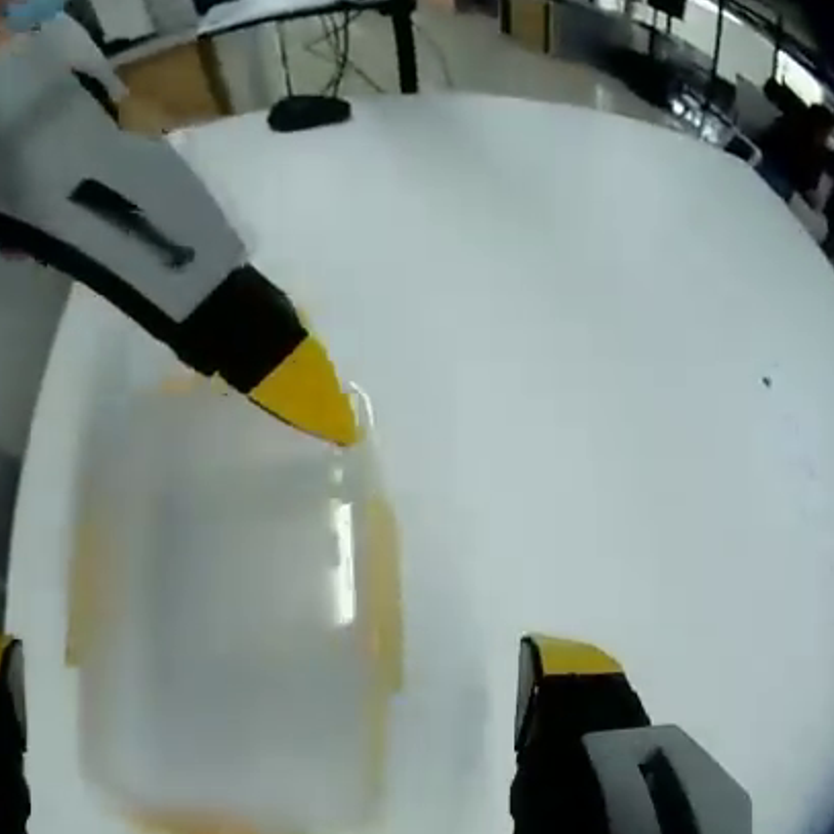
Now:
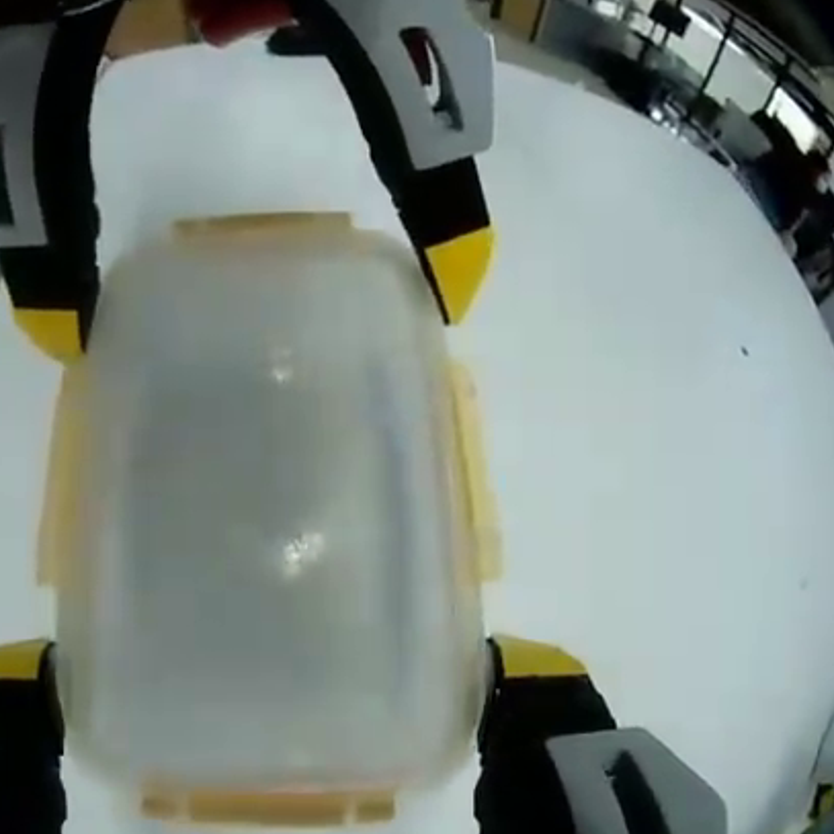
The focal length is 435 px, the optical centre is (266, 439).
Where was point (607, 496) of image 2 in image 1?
[584, 576]
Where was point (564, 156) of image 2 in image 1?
[564, 199]
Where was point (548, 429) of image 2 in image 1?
[520, 516]
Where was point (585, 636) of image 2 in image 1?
hidden
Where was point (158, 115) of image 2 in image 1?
hidden
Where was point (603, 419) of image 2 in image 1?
[585, 497]
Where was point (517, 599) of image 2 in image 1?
[476, 679]
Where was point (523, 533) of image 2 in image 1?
[486, 620]
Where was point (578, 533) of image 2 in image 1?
[547, 616]
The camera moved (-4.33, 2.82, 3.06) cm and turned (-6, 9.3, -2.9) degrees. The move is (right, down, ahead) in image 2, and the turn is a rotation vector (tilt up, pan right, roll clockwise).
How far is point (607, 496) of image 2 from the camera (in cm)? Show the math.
Match in image 1: (584, 576)
Lens distortion: too large to triangulate
Depth ≈ 16.5 cm
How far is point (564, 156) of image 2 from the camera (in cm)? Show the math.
Match in image 1: (564, 199)
Lens distortion: too large to triangulate
Depth ≈ 27.1 cm
